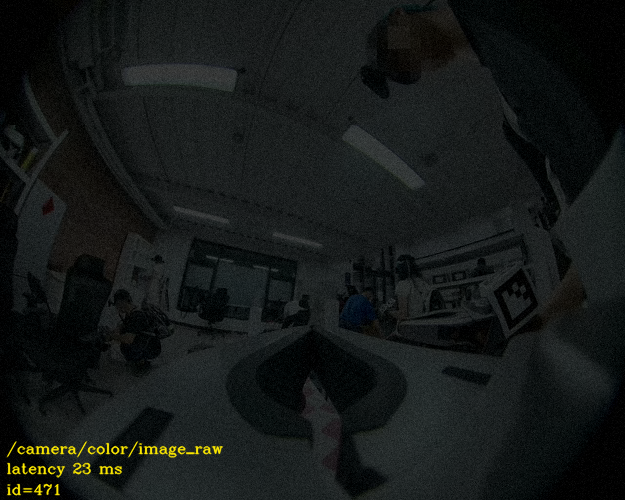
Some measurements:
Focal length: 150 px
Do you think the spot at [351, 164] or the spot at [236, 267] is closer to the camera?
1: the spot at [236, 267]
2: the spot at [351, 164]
2
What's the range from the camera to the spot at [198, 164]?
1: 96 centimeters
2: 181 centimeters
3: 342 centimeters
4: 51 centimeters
2
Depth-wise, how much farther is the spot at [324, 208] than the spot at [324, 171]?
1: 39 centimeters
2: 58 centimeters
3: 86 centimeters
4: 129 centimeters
3
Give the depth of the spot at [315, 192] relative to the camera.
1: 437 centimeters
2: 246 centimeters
2
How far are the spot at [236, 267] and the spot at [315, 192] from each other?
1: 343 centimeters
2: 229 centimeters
1
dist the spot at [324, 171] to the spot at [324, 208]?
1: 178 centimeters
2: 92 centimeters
2
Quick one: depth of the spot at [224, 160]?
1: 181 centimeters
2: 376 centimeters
1
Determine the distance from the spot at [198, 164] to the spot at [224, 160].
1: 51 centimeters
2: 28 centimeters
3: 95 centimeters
1
